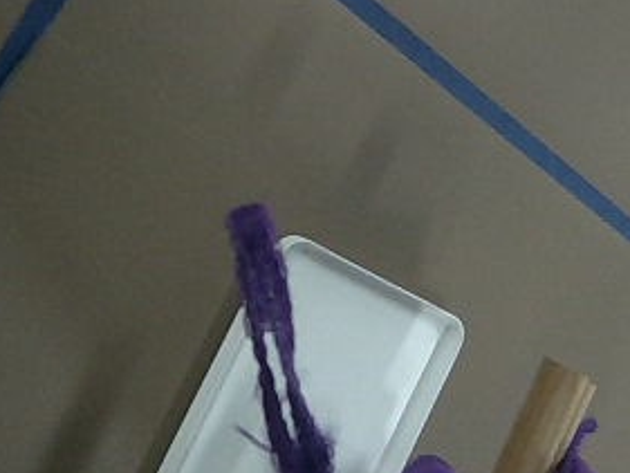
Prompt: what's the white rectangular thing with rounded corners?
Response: it looks like a shallow white tray.

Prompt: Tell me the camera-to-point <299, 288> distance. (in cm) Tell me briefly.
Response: 42.3 centimetres, roughly.

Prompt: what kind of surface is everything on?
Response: it's a plain grayish-brown surface.

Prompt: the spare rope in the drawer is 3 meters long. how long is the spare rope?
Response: 3 meters

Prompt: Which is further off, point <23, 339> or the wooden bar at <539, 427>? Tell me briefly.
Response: Point <23, 339>.

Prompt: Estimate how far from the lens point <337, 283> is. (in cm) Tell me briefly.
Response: 43.2 centimetres from the camera.

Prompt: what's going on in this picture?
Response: a fuzzy purple yarn-like strand hangs over a white rectangular tray, with a piece of wood nearby and blue tape strips on a plain brownish surface.

